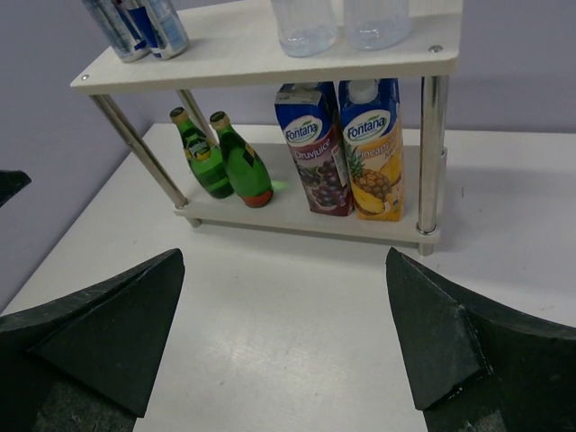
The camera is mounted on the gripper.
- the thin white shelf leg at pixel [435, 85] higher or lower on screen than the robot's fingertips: Higher.
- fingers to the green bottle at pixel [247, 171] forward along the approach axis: 343mm.
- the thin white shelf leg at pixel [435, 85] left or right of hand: Right.
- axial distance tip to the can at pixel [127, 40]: 384mm.
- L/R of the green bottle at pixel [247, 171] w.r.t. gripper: Left.
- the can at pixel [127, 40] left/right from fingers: Left: 218mm.
